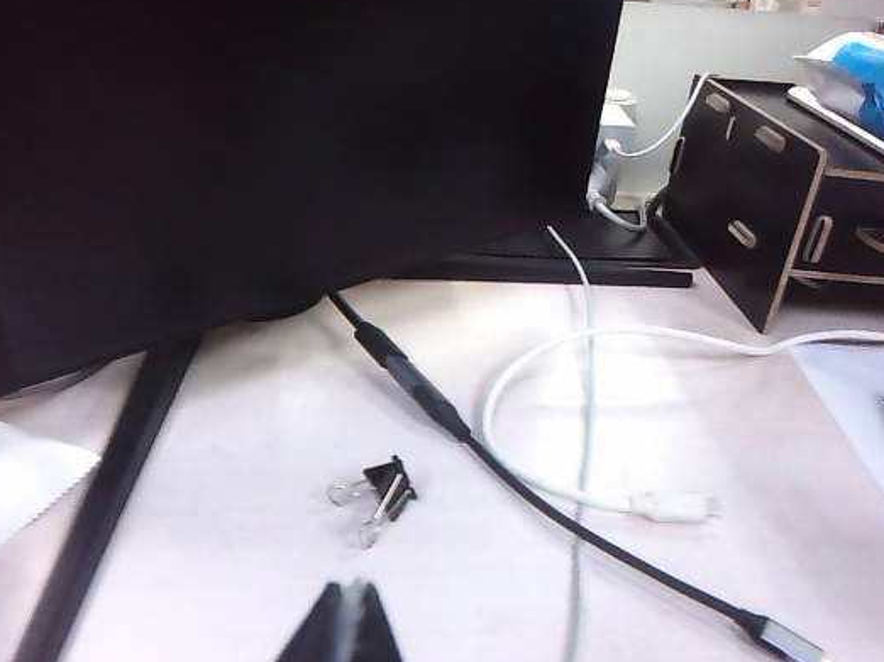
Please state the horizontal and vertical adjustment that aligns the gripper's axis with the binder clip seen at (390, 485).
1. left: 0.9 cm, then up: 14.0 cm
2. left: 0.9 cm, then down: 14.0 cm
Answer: 2.
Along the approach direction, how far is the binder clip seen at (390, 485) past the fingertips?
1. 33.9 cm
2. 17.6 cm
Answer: 2.
